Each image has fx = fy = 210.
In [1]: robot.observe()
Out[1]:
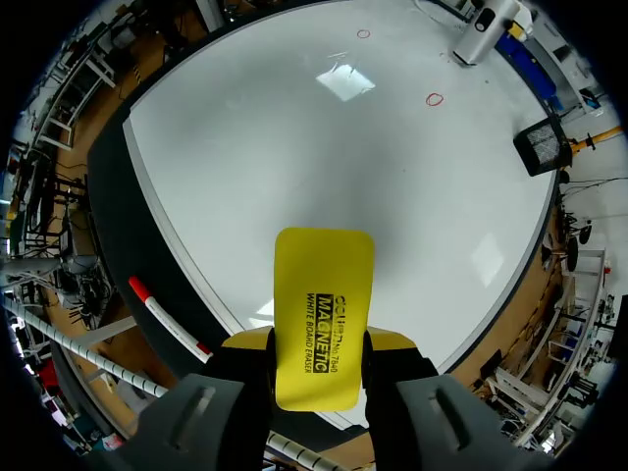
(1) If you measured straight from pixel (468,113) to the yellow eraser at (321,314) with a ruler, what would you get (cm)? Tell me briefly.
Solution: Pixel (468,113) and the yellow eraser at (321,314) are 31.9 cm apart.
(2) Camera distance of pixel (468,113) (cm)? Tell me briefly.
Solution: The distance between the lens and pixel (468,113) is 19.4 cm.
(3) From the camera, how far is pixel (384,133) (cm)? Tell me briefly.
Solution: Along the camera's viewing axis, pixel (384,133) is 18.8 cm out.
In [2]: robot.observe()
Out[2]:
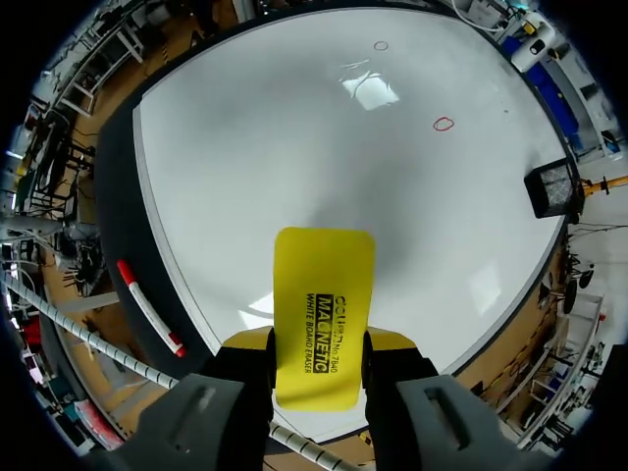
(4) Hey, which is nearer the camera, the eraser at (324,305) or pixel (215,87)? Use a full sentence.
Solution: Depth-wise, of the eraser at (324,305) and pixel (215,87), the nearer is the eraser at (324,305).
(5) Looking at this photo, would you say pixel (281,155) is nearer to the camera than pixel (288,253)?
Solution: no
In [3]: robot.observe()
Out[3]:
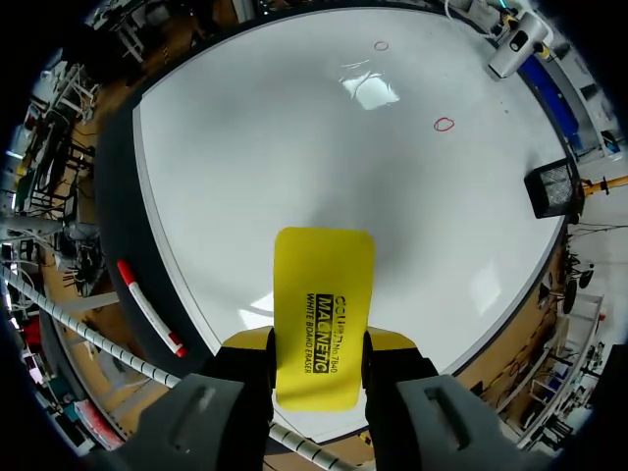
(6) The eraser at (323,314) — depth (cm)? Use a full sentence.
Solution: The estimated depth of the eraser at (323,314) from the camera is 9.4 cm.
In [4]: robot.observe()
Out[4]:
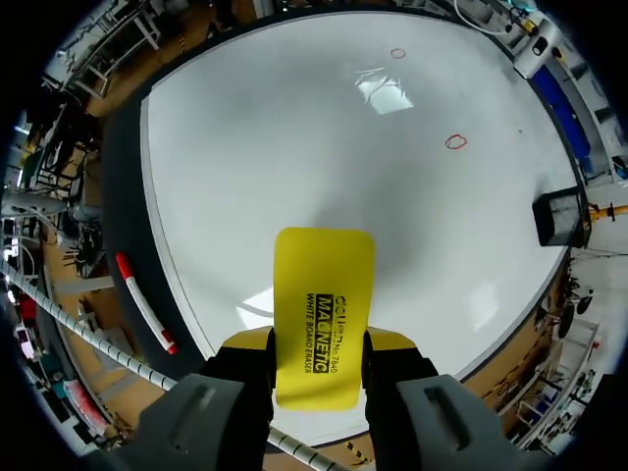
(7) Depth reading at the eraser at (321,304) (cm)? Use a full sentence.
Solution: The eraser at (321,304) appears at a camera distance of 9.6 cm.
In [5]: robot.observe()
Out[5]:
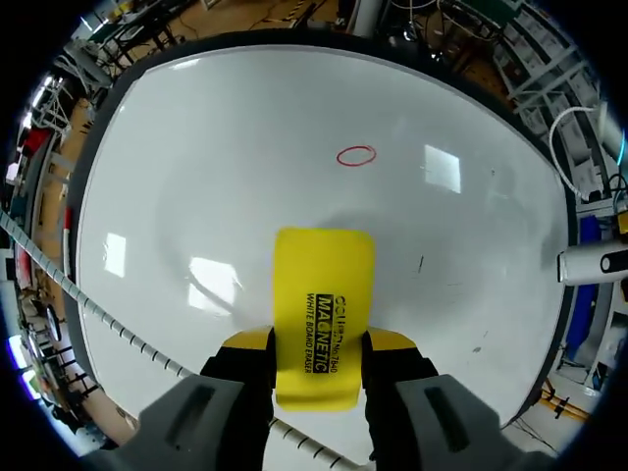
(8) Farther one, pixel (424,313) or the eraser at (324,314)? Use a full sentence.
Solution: In terms of distance to the camera, between pixel (424,313) and the eraser at (324,314) the larger belongs to pixel (424,313).
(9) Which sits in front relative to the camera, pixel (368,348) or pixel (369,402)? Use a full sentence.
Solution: Weighing pixel (368,348) against pixel (369,402) for camera distance, the nearer is pixel (369,402).
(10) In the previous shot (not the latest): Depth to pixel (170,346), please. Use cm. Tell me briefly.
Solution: The camera sees pixel (170,346) at a depth of 17.1 cm.
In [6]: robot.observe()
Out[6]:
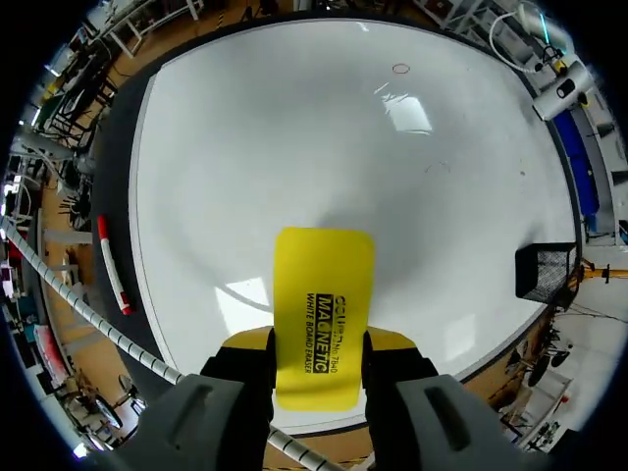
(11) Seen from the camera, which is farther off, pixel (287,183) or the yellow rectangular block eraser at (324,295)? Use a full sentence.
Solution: In terms of distance to the camera, between pixel (287,183) and the yellow rectangular block eraser at (324,295) the larger belongs to pixel (287,183).
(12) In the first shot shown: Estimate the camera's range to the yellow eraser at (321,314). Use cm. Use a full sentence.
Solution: From the lens, the yellow eraser at (321,314) is about 9.7 cm away.
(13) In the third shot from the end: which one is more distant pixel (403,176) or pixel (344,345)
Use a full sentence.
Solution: Of pixel (403,176) and pixel (344,345), the one with the larger depth is pixel (403,176).
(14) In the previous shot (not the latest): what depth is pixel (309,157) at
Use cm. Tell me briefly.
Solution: Pixel (309,157) appears at a camera distance of 16.4 cm.
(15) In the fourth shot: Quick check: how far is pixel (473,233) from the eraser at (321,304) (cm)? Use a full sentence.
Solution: The actual distance between pixel (473,233) and the eraser at (321,304) is close to 19.1 cm.
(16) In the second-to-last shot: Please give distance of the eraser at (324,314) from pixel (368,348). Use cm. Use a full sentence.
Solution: Taking depth into account, the eraser at (324,314) and pixel (368,348) are 2.7 cm apart.
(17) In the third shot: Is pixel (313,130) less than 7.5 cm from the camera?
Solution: no
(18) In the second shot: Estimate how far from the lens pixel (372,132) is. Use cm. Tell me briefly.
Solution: The z-distance from the camera to pixel (372,132) is 18.7 cm.
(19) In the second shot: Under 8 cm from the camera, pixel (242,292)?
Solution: no
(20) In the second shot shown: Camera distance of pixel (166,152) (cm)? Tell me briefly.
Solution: Pixel (166,152) sits 18.2 cm from the camera.
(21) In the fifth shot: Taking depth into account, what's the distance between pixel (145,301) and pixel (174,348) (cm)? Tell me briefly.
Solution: From pixel (145,301) to pixel (174,348) it is 5.6 cm.
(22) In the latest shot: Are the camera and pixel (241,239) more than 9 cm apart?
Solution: yes
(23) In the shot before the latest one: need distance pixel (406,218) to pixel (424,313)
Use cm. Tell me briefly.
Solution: The distance of pixel (406,218) from pixel (424,313) is about 8.7 cm.
